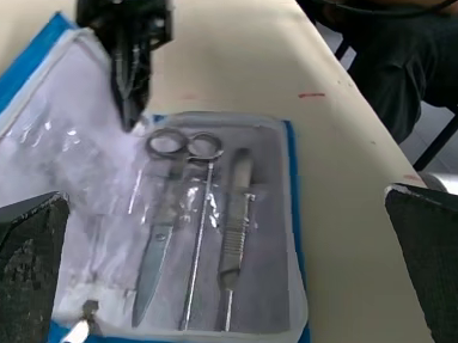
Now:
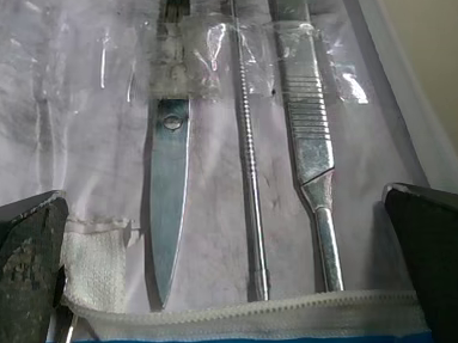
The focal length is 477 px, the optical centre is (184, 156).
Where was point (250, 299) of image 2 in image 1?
[178, 328]
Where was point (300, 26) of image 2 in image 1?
[242, 190]
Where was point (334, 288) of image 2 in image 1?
[223, 326]
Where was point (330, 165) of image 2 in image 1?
[238, 267]
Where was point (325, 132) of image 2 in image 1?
[241, 250]
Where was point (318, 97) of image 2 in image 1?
[242, 231]
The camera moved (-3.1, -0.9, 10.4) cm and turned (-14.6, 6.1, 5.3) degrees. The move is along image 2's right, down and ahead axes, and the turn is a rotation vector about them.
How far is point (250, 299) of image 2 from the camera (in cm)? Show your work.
Same point in image 1: (178, 328)
Lens distortion: small
Without the rotation = (178, 328) rotated by (14.6, -6.1, -5.3) degrees = (138, 202)
Disparity in x = 138 - 250 = -112 px
Pixels from centre = 138 - 184 = -46 px
Depth = (focal length * move right - pixels from centre * move ahead) / disparity = (477 * (-3.1) - (-46) * 10.4) / (-112) = (-1478.7 - (-478.4)) / (-112) = -1000.3 / (-112) = 8.9 cm
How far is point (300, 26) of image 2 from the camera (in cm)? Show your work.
Same point in image 1: (242, 190)
Lens distortion: small
Without the rotation = (242, 190) rotated by (14.6, -6.1, -5.3) degrees = (188, 64)
Disparity in x = 188 - 300 = -112 px
Pixels from centre = 188 - 184 = 4 px
Depth = (focal length * move right - pixels from centre * move ahead) / disparity = (477 * (-3.1) - 4 * 10.4) / (-112) = (-1478.7 - 41.6) / (-112) = -1520.3 / (-112) = 13.6 cm
